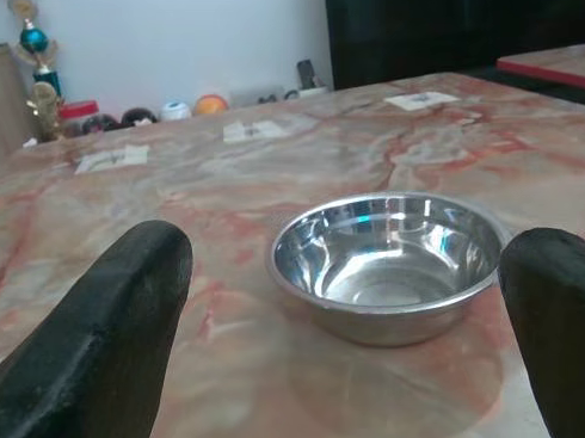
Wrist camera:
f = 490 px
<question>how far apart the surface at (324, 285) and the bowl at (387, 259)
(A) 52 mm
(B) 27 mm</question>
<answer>A</answer>
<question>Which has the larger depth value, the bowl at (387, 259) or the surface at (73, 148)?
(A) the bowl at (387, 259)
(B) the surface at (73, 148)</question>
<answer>B</answer>
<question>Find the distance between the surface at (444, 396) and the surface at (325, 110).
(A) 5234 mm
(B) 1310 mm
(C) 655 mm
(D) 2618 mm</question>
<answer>C</answer>
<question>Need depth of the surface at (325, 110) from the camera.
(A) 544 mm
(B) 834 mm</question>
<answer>B</answer>
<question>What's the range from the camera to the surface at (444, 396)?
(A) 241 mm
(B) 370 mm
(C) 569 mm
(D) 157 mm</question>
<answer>A</answer>
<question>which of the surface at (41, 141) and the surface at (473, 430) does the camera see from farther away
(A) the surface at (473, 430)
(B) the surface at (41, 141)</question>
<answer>B</answer>
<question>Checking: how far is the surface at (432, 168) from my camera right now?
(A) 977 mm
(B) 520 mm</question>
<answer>B</answer>
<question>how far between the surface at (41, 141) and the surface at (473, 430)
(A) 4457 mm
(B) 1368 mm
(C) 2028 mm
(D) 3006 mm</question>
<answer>B</answer>
